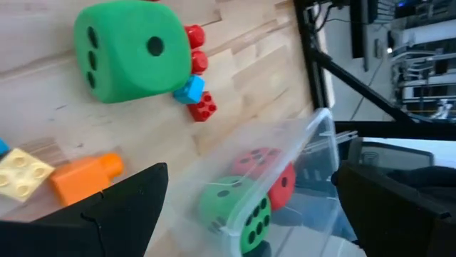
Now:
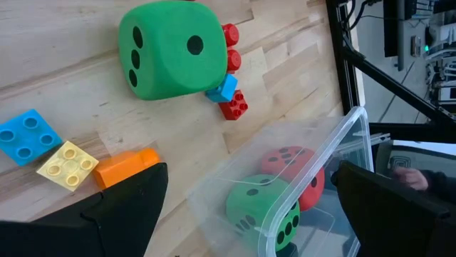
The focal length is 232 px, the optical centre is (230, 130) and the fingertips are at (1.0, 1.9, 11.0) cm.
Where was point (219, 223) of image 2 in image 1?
[189, 225]
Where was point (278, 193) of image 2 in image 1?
[244, 193]
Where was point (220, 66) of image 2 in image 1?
[184, 68]
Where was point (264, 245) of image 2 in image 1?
[229, 244]
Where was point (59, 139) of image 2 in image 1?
[5, 146]
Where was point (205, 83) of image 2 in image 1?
[168, 85]
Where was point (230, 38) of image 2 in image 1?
[195, 40]
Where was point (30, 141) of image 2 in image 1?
out of view
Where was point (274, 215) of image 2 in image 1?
[238, 215]
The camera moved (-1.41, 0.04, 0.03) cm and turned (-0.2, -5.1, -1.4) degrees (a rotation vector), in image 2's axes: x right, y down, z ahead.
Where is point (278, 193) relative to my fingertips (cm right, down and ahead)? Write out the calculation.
In image 1: (244, 193)
Lens distortion: small
With the camera's turn undone = (244, 193) rotated by (0.2, 5.1, 1.4) degrees = (263, 193)
Parallax in x = 263 - 278 = -15 px
Pixels from centre = 263 - 230 = 33 px
Depth = (focal length × move right - pixels from centre × move ahead) / parallax = (232 × (-1.41) - 33 × 0.03) / (-15) = (-327.12 - 0.99) / (-15) = -328.11 / (-15) = 21.9 cm
Right of the camera = (x - centre x) × depth / focal length = (278 - 230) × 21.9 / 232 = 4.5 cm
Down from the camera = (y - centre y) × depth / focal length = (193 - 130) × 21.9 / 232 = 5.9 cm
Offset = (right, down, depth) - fingertips = (4.5, 5.9, 21.9) - (1.0, 1.9, 11.0) = (3.5, 4.0, 10.9) cm
Between the fingers? no
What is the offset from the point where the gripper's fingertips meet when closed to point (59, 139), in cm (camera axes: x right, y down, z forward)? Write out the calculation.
In image 1: (5, 146)
Lens distortion: small
With the camera's turn undone = (5, 146) rotated by (0.2, 5.1, 1.4) degrees = (42, 139)
Parallax in x = 42 - 59 = -17 px
Pixels from centre = 42 - 230 = -188 px
Depth = (focal length × move right - pixels from centre × move ahead) / parallax = (232 × (-1.41) - (-188) × 0.03) / (-17) = (-327.12 - (-5.64)) / (-17) = -321.48 / (-17) = 18.9 cm
Right of the camera ≈ -14.1 cm
Down from the camera ≈ 0.7 cm
Offset = (right, down, depth) - fingertips = (-14.1, 0.7, 18.9) - (1.0, 1.9, 11.0) = (-15.1, -1.2, 7.9) cm
Between the fingers? no
